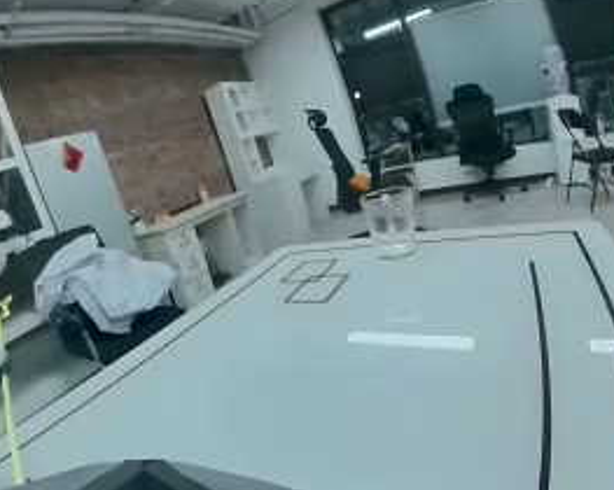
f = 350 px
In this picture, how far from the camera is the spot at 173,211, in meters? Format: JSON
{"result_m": 3.4}
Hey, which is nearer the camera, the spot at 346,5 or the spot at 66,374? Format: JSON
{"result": "spot at 66,374"}
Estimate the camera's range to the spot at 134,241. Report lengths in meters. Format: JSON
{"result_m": 2.2}
